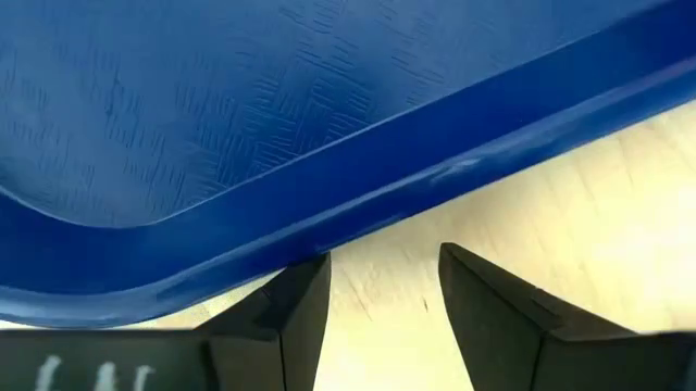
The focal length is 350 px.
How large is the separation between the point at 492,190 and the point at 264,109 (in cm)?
7.6

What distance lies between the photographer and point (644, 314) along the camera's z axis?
117 mm

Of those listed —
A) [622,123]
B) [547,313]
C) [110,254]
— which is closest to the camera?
[547,313]

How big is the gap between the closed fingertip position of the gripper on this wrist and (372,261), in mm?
5

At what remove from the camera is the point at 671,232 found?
0.110 meters

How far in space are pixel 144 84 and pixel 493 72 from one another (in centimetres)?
11.0

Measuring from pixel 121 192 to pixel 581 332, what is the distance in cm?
13.3

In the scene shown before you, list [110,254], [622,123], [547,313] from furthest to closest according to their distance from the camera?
[110,254]
[622,123]
[547,313]

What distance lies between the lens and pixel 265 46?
0.108 m

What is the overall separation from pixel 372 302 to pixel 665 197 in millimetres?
96

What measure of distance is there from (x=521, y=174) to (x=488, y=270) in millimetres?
39

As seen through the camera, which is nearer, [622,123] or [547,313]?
[547,313]

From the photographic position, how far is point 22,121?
0.111 metres

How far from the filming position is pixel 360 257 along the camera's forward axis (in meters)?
0.112

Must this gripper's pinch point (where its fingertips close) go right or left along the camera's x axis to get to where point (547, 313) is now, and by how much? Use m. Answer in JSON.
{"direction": "right", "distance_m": 0.025}

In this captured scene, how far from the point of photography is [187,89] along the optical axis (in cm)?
11.1

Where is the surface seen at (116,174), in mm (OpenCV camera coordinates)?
(-78, -8, 118)

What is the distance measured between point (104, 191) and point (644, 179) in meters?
0.173

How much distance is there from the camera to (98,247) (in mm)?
118

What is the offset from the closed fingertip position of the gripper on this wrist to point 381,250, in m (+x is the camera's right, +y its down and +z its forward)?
(0.000, -0.002, 0.003)

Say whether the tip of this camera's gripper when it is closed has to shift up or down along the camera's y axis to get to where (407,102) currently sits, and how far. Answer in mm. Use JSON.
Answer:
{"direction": "up", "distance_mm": 49}

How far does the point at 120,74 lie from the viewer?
0.357 feet

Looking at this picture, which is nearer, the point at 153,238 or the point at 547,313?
the point at 547,313

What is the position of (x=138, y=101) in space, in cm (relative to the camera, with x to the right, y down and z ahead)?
(-6.7, -3.1, 11.1)

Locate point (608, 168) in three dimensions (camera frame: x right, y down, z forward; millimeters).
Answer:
(79, -9, 105)

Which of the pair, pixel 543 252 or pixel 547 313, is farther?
pixel 543 252

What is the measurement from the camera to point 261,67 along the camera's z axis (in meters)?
0.110
